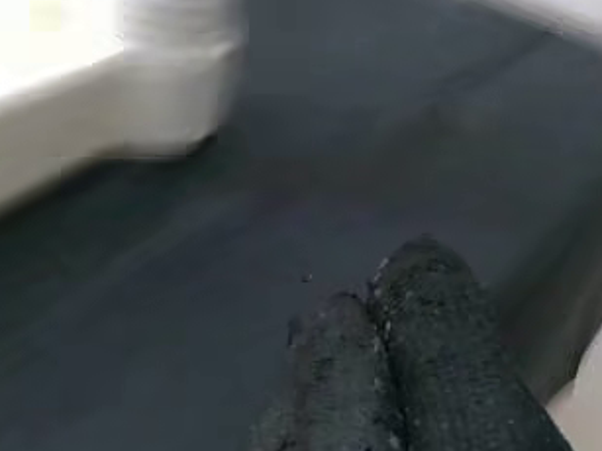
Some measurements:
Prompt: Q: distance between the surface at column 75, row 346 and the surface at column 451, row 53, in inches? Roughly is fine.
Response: I get 11 inches.

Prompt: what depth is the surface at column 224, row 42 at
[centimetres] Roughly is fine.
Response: Estimated at 27 centimetres.

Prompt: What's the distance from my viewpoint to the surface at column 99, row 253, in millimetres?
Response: About 247 millimetres.

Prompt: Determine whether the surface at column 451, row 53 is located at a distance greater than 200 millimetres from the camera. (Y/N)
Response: Y.

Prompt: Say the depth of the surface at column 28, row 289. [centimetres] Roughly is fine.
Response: Looks like 23 centimetres.

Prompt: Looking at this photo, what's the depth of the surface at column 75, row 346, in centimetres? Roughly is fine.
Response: The surface at column 75, row 346 sits about 22 centimetres away.

